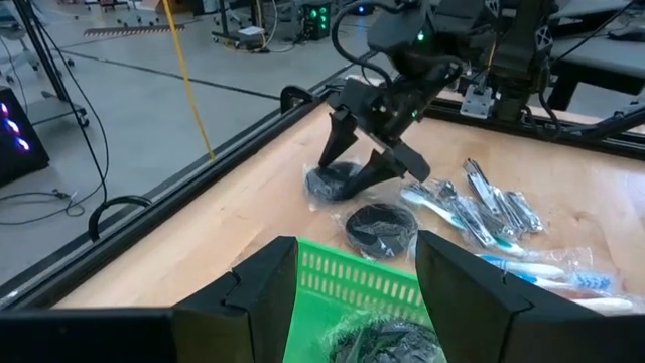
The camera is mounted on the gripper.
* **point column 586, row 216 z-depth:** 42cm
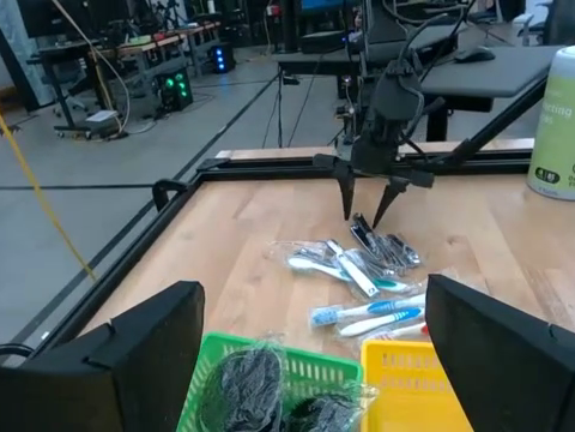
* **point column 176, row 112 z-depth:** 495cm
